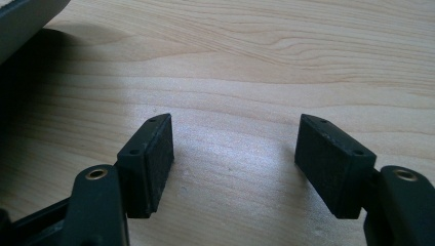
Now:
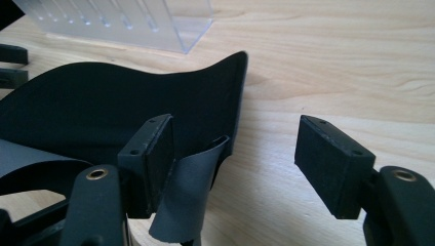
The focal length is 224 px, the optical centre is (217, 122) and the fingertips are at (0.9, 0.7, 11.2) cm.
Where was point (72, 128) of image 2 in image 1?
out of view
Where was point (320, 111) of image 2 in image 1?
[187, 73]
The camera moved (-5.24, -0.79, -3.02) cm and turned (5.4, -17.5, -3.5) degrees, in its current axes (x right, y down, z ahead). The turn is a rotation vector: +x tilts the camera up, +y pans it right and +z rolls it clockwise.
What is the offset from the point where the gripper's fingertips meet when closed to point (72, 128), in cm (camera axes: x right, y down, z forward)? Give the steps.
Match in image 1: out of view, so can't triangulate
Estimated depth ≈ 19.9 cm
Right of the camera = (x - centre x) · depth / focal length = (72 - 217) · 19.9 / 224 = -12.9 cm
Down from the camera = (y - centre y) · depth / focal length = (128 - 122) · 19.9 / 224 = 0.5 cm
From the fingertips = (right, down, depth) - fingertips = (-12.9, 0.5, 19.9) - (0.9, 0.7, 11.2) = (-13.8, -0.2, 8.7) cm
Between the fingers? no
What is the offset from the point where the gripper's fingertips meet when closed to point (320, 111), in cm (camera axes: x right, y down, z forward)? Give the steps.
Match in image 1: (187, 73)
Lens distortion: small
With the camera's turn undone = (187, 73) rotated by (-5.4, 17.5, 3.5) degrees = (258, 95)
Parallax in x = 258 - 320 = -62 px
Pixels from centre = 258 - 217 = 41 px
Depth = (focal length · move right - pixels from centre · move ahead) / parallax = (224 · (-5.24) - 41 · (-3.02)) / (-62) = (-1173.76 - (-123.82)) / (-62) = -1049.94 / (-62) = 16.9 cm
Right of the camera = (x - centre x) · depth / focal length = (320 - 217) · 16.9 / 224 = 7.8 cm
Down from the camera = (y - centre y) · depth / focal length = (111 - 122) · 16.9 / 224 = -0.8 cm
From the fingertips = (right, down, depth) - fingertips = (7.8, -0.8, 16.9) - (0.9, 0.7, 11.2) = (6.9, -1.5, 5.7) cm
Between the fingers? no
